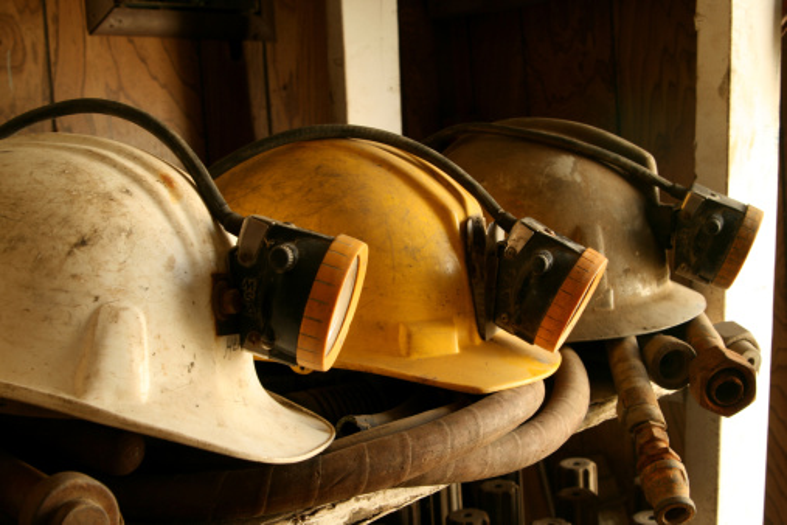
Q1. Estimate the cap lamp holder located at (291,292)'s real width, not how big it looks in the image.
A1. about 71 millimetres

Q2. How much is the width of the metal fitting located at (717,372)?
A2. about 41 millimetres

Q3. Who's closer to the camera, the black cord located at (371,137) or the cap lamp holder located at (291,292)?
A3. the cap lamp holder

